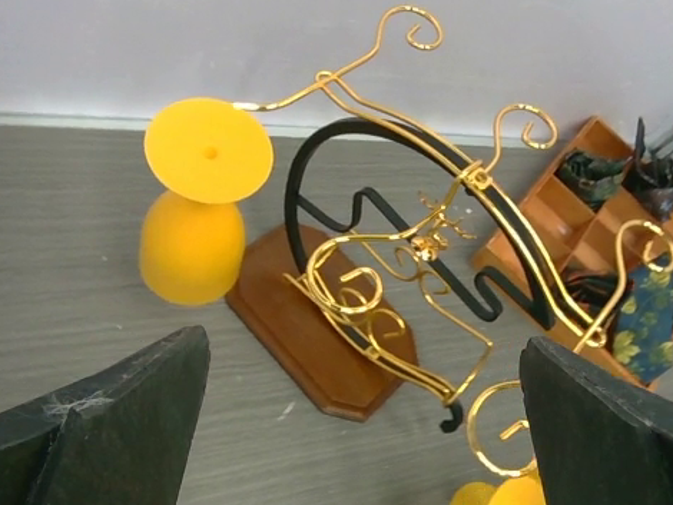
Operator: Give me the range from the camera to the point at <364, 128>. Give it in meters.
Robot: ~0.402 m
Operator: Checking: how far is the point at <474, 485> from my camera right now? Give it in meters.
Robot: ~0.556 m
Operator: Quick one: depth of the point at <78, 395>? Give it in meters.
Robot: ~0.097 m
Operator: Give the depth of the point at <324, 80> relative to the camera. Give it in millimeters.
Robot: ~405 mm
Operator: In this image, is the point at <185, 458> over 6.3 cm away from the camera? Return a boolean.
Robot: True
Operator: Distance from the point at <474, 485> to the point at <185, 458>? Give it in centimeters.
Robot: ~49.6 cm
